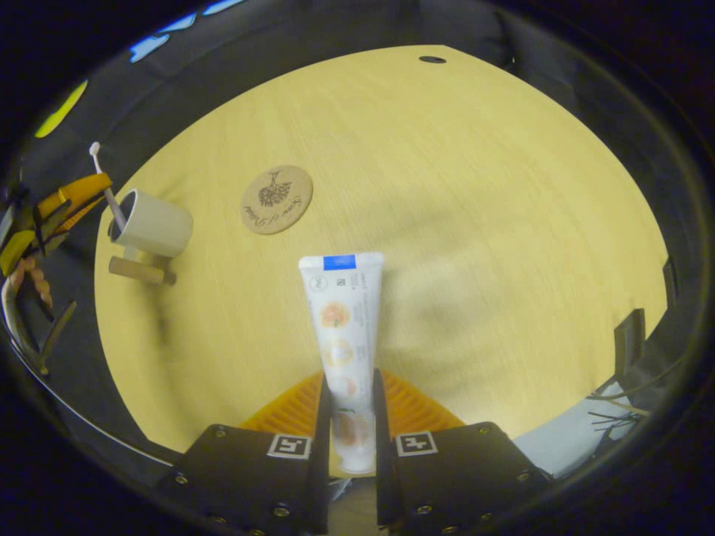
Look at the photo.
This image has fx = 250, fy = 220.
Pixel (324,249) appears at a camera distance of 218 mm.
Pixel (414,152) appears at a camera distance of 221 mm.
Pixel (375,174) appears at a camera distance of 224 mm.
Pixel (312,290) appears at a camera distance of 107 mm.
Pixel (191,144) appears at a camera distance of 343 mm.
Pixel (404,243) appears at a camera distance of 203 mm.
